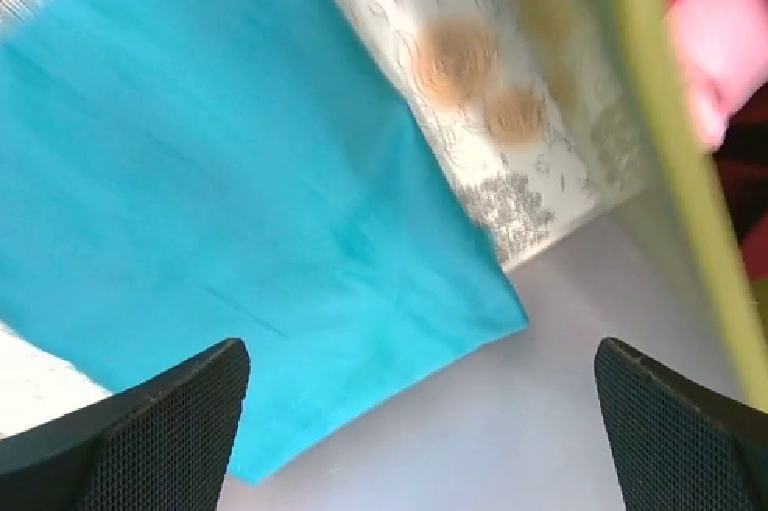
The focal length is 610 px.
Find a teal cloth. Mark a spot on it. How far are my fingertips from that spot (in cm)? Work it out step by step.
Where the fingertips would meet: at (420, 352), depth ≈ 14.9 cm
Teal cloth: at (181, 165), depth ≈ 24.9 cm
Ahead = object depth - fingertip depth = 24.9 - 14.9 = 10.0 cm
Right of the fingertips ≈ -9.8 cm
Down from the fingertips ≈ -6.3 cm
Total distance = sqrt(ahead^2 + right^2 + down^2) = sqrt(10.0^2 + (-9.8)^2 + (-6.3)^2) = 15.4 cm
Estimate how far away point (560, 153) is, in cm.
30.9
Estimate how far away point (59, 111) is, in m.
0.225
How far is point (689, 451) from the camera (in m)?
0.097
